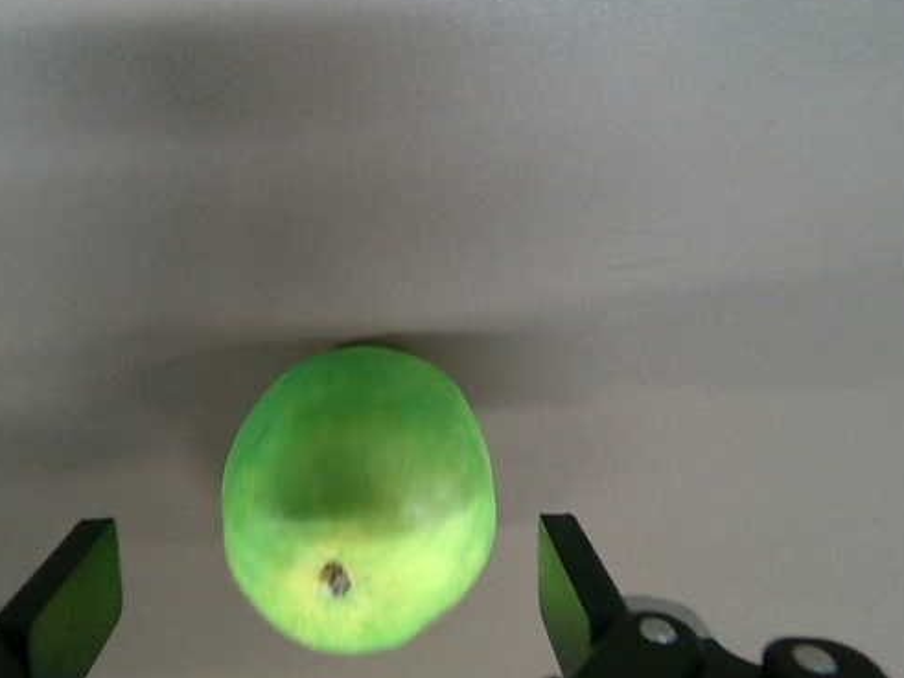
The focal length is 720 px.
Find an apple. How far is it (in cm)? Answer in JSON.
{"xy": [358, 492], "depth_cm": 18.3}
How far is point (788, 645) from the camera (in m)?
0.10
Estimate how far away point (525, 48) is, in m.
0.20
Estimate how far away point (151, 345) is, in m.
0.23
